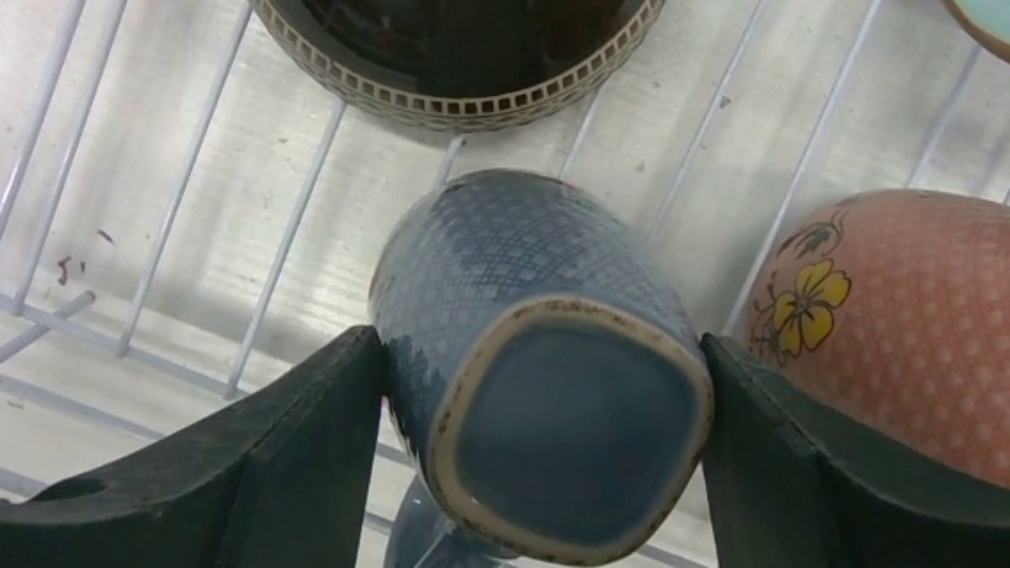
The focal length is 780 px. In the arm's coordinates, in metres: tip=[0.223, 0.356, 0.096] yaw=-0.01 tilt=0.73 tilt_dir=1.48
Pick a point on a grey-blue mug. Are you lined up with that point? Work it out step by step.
Grey-blue mug: pixel (549, 374)
Where the gripper would land if lowered straight down: (536, 348)
Offset right in the picture ≈ 0.001 m
Offset up in the picture ≈ 0.004 m
Picture right, in the arm's axes = (cos(yaw), sin(yaw)) = (cos(-0.01), sin(-0.01)) = (1.000, -0.010)
Picture up, in the arm's axes = (-sin(yaw), cos(yaw)) = (0.010, 1.000)
Move = offset right × picture right + offset up × picture up = 0.001 × (1.000, -0.010) + 0.004 × (0.010, 1.000) = (0.001, 0.004) m
Target = tip + move = (0.223, 0.356) + (0.001, 0.004) = (0.224, 0.360) m
Distance to move = √(0.001² + 0.004²) = 0.004 m
Lined up (within 0.02 m)? 0.004 < 0.02, so yes
